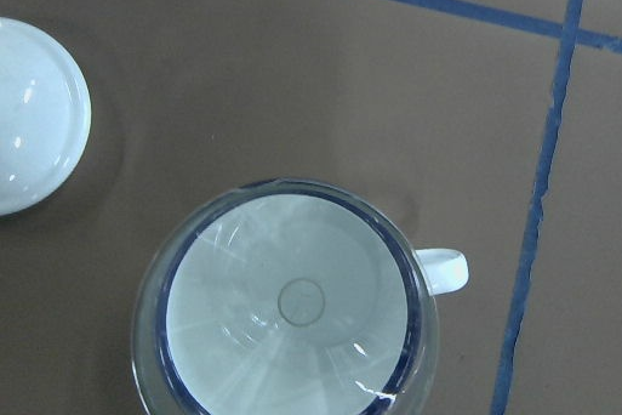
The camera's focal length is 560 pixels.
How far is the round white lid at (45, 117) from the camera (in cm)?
31.4
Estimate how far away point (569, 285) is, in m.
0.34
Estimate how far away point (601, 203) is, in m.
0.35
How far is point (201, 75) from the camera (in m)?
0.33
